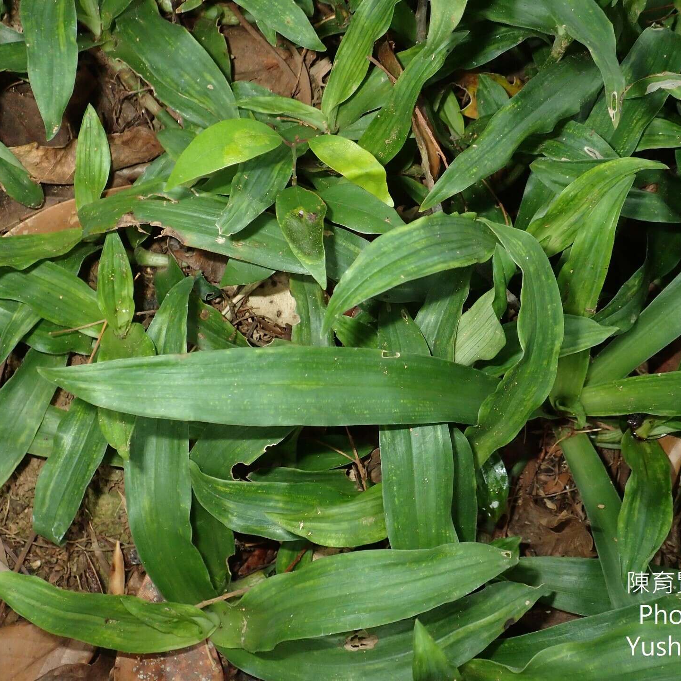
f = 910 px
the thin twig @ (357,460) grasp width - 0.1 inches
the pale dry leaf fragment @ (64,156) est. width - 0.8 inches
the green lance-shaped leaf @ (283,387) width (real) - 1.1 inches
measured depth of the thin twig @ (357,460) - 15.3 inches
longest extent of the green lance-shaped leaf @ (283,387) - 6.2 inches
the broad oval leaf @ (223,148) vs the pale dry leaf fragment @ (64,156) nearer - The broad oval leaf
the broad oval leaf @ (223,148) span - 1.8 inches
